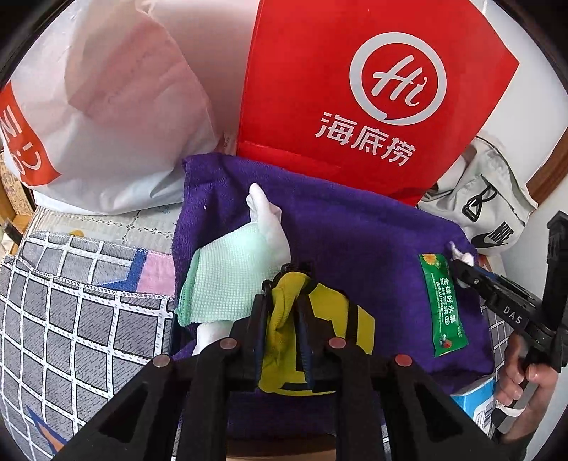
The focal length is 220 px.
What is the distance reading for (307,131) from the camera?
0.545 feet

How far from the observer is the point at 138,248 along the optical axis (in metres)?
0.161

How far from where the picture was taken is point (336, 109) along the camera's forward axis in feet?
0.472

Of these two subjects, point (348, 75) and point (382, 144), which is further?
point (382, 144)

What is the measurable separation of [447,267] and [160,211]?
33.4 centimetres

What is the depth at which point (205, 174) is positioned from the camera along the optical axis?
0.527 feet

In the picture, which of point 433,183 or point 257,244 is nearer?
point 257,244

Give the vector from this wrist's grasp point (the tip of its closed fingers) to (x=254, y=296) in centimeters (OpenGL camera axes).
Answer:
(-1.4, 0.7, 1.5)

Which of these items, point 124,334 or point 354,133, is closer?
point 124,334

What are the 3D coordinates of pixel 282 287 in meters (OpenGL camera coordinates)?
(0.001, -0.021, -0.109)

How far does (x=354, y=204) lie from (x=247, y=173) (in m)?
0.112

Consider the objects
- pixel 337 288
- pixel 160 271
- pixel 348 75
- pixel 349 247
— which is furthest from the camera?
pixel 349 247

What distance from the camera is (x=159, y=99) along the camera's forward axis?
0.102m

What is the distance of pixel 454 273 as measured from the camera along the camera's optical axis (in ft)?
0.576

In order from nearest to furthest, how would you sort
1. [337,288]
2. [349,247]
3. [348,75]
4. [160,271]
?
[348,75]
[160,271]
[337,288]
[349,247]

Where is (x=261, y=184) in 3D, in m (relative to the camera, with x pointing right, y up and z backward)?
(-0.018, 0.058, -0.196)

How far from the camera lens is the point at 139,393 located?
0.046 metres

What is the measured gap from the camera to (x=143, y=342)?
0.419 feet

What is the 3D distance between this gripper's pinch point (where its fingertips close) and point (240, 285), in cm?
2.9

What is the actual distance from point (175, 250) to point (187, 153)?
0.274ft

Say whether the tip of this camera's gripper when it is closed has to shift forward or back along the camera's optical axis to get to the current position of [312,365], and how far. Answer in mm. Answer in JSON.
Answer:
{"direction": "back", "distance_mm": 63}

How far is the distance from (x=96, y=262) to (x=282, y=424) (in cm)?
19.7

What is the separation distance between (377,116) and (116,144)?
0.629 feet

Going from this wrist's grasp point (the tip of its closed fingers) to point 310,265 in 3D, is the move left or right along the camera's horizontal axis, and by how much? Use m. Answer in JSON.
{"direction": "right", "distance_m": 0.019}

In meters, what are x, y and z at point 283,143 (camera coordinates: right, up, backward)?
(0.003, 0.092, -0.180)

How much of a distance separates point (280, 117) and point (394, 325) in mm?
214

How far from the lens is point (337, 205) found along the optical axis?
216mm
